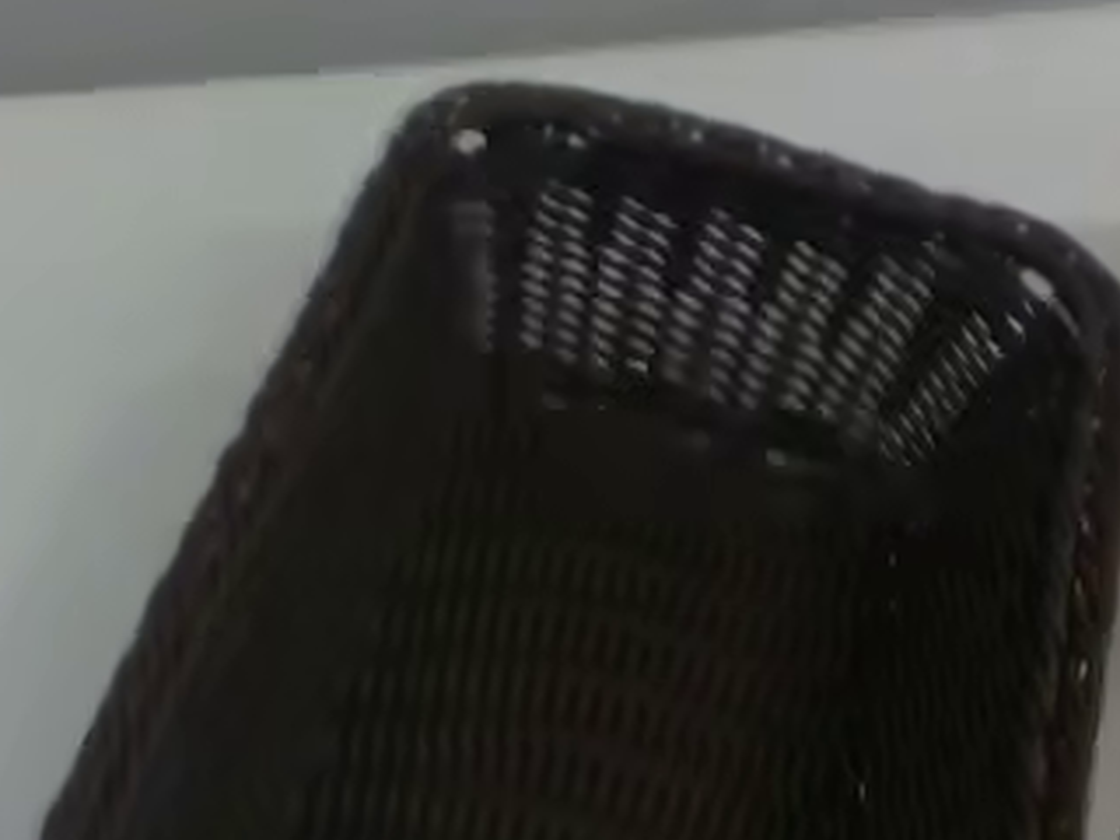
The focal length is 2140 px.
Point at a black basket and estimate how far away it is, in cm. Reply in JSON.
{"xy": [607, 677], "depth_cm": 57.9}
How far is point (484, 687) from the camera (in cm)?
57.3
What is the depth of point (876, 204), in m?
0.586
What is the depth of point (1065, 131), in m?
0.799
